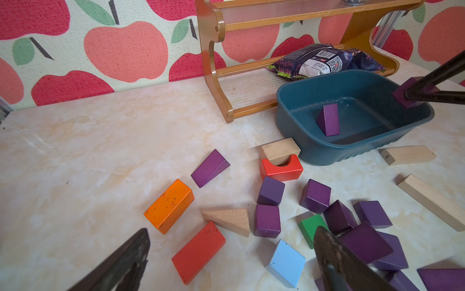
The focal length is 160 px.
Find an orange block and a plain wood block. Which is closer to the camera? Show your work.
Orange block: at (175, 200), depth ≈ 21.7 cm
Plain wood block: at (415, 154), depth ≈ 27.9 cm
Comparison: 21.7 < 27.9
Closer to the camera: orange block
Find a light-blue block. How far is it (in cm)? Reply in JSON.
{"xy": [286, 264], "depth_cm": 17.3}
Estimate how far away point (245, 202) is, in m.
0.24
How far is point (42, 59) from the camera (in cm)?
37.0
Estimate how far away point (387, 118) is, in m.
0.32
